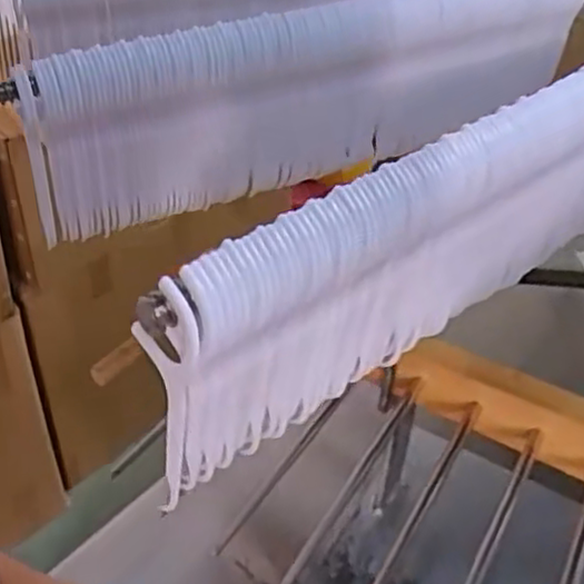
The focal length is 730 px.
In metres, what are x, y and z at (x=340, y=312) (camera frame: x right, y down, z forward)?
(0.011, 0.004, 0.171)

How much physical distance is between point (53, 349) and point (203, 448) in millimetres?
1165

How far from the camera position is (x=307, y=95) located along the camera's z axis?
24.9 cm

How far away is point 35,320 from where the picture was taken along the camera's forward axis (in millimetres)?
1236

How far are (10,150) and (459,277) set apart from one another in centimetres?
94.4

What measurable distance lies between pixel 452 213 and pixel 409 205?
0.75 inches

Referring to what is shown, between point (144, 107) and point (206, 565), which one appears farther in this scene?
point (206, 565)

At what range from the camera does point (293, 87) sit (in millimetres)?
242

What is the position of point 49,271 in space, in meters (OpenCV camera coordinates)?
(-0.404, -0.034, 1.199)

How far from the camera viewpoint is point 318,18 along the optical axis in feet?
0.762

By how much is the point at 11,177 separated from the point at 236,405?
99.1 cm

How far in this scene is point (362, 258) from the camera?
158 millimetres

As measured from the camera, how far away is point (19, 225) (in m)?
1.122

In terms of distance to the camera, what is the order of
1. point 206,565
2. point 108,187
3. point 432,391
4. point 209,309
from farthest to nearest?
point 206,565 → point 432,391 → point 108,187 → point 209,309

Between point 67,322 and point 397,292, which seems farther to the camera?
point 67,322

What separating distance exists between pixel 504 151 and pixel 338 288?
58 mm

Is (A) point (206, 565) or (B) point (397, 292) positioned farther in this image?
(A) point (206, 565)

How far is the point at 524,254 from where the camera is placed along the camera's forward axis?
0.227 metres

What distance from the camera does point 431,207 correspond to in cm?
16.6

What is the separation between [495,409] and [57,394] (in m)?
1.069

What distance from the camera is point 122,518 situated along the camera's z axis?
467 millimetres

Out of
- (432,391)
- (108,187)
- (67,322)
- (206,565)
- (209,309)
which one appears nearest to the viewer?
(209,309)

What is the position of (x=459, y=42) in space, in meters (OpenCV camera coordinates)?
(0.060, -0.090, 0.259)
